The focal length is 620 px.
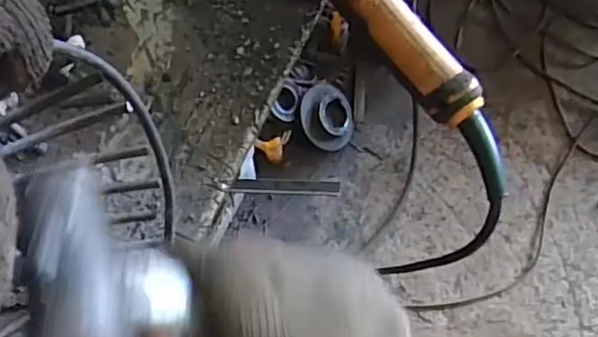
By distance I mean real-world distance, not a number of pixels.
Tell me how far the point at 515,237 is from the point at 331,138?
436 millimetres

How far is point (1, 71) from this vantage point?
6.11 inches

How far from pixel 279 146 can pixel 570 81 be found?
66.8 cm

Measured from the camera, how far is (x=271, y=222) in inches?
49.58

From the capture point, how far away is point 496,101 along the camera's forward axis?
53.76 inches

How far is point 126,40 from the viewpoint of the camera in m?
0.403

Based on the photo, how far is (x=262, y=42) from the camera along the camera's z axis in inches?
15.71

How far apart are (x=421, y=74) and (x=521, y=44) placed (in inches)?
42.92

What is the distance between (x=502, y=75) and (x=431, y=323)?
55.4cm

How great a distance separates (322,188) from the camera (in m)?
1.037

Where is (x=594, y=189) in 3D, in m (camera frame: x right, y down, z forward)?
(0.616, 0.044, 1.297)

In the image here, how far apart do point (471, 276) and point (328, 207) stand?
1.068ft

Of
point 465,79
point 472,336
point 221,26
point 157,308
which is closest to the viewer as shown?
point 157,308

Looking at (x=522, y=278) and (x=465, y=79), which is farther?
(x=522, y=278)

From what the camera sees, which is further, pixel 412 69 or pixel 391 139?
pixel 391 139

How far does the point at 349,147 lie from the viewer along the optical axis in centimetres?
129.7

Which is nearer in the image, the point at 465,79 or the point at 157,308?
the point at 157,308

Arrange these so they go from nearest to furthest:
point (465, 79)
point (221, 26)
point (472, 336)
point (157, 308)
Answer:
point (157, 308) → point (465, 79) → point (221, 26) → point (472, 336)

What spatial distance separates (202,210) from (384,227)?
0.941m

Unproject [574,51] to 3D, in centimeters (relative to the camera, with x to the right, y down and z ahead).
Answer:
(61.0, -25.8, 137.7)

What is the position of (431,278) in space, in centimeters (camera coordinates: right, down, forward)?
(27.4, 22.6, 127.9)

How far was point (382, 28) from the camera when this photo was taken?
365 millimetres

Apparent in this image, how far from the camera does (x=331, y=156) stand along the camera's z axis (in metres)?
1.283
